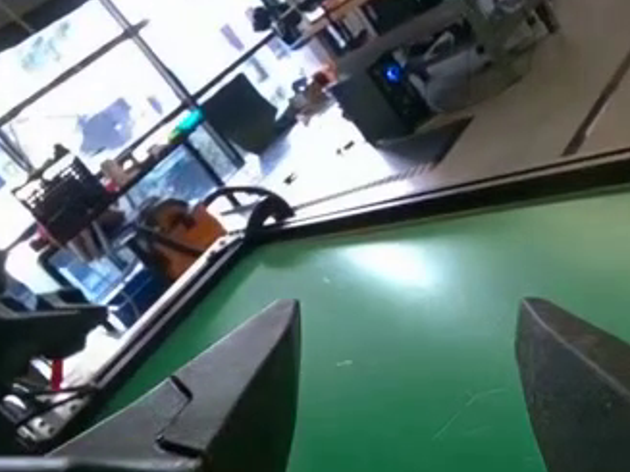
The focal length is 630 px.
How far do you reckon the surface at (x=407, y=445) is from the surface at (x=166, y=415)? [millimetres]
314 mm

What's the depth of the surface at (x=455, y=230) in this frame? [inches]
21.7 in

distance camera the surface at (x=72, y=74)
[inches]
130.7 in

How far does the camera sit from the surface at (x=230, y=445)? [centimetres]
6.5 cm

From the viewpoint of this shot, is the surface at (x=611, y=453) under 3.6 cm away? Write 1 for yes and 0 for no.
0

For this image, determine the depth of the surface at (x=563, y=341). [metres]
0.086 m

